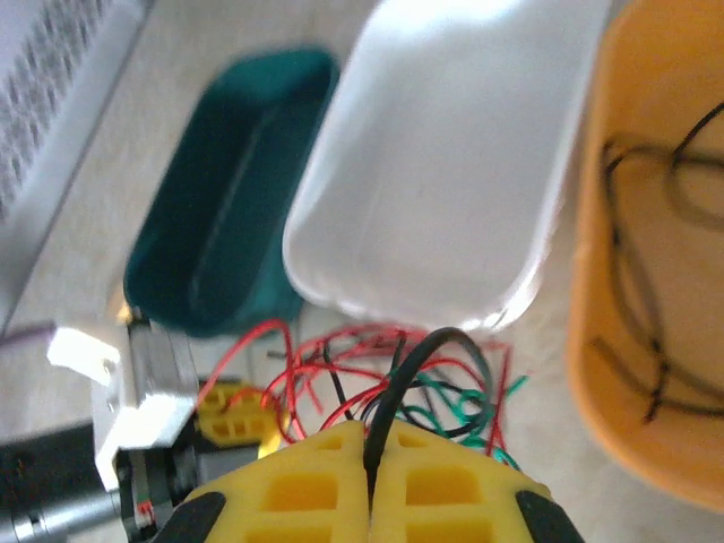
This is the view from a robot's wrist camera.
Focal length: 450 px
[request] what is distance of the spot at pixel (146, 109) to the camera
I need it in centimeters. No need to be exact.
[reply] 60 cm from the camera.
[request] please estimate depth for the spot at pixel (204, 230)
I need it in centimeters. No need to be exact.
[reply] 42 cm or so.
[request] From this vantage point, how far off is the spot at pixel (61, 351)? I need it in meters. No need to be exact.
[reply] It's about 0.20 m away.
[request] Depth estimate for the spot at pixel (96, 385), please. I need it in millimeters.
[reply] Estimated at 211 mm.
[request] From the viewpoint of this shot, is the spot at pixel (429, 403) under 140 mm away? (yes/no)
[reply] No.
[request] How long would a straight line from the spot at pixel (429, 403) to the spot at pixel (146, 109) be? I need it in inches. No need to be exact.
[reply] I get 22 in.
